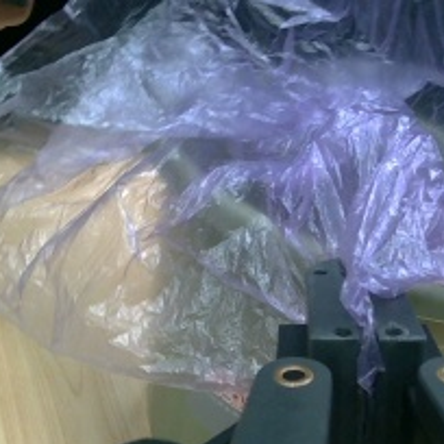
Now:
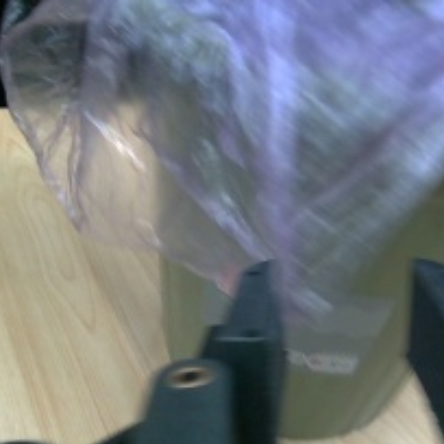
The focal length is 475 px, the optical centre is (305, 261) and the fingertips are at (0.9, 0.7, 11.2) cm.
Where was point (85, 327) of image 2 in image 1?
[72, 392]
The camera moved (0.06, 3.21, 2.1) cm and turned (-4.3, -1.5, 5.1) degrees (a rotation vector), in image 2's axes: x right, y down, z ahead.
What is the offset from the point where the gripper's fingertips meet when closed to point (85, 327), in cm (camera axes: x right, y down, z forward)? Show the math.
Same point in image 1: (72, 392)
Lens distortion: small
Without the rotation = (72, 392) rotated by (4.3, 1.5, -5.1) degrees = (102, 372)
Disparity in y = 372 − 327 = 45 px
Pixels from centre = 372 − 261 = 111 px
Depth = (focal length × move down − pixels from centre × move ahead) / disparity = (475 × 3.21 − 111 × 2.1) / 45 = (1524.75 − 233.1) / 45 = 1291.65 / 45 = 28.7 cm
Right of the camera = (x − centre x) × depth / focal length = (85 − 305) × 28.7 / 475 = -13.3 cm
Down from the camera = (y − centre y) × depth / focal length = (327 − 261) × 28.7 / 475 = 4.0 cm
Offset = (right, down, depth) − fingertips = (-13.3, 4.0, 28.7) − (0.9, 0.7, 11.2) = (-14.2, 3.3, 17.5) cm
Would closing now pinch that exact spot? no
